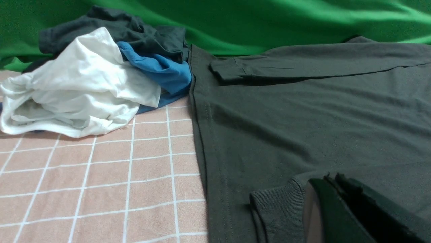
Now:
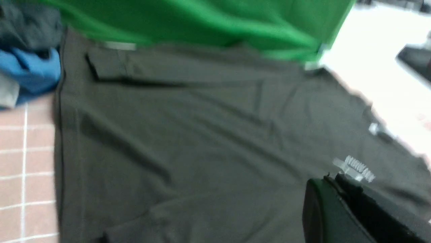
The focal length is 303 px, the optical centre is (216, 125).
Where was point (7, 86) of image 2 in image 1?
[152, 90]
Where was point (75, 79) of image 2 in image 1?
[204, 83]
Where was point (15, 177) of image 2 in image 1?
[164, 156]
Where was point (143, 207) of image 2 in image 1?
[285, 180]
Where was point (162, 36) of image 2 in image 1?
[275, 43]
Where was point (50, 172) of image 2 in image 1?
[192, 152]
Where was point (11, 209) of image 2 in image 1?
[163, 179]
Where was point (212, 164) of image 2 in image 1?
[354, 142]
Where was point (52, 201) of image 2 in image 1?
[196, 173]
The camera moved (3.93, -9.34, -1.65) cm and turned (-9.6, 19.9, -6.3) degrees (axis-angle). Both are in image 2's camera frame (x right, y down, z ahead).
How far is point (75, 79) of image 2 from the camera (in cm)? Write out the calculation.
In image 1: (204, 83)
Lens distortion: small
Without the rotation = (204, 83) rotated by (9.6, -19.9, 6.3) degrees = (98, 16)
Parallax in y = 16 - 79 = -63 px
Pixels from centre = 16 - 125 = -109 px
Depth = (focal length * move down - pixels from centre * move ahead) / parallax = (303 * (-9.34) - (-109) * (-1.65)) / (-63) = (-2830.02 - 179.85) / (-63) = -3009.87 / (-63) = 47.8 cm
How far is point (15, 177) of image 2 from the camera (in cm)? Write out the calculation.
In image 1: (164, 156)
Lens distortion: small
Without the rotation = (164, 156) rotated by (9.6, -19.9, 6.3) degrees = (43, 92)
Parallax in y = 92 - 177 = -85 px
Pixels from centre = 92 - 125 = -33 px
Depth = (focal length * move down - pixels from centre * move ahead) / parallax = (303 * (-9.34) - (-33) * (-1.65)) / (-85) = (-2830.02 - 54.45) / (-85) = -2884.47 / (-85) = 33.9 cm
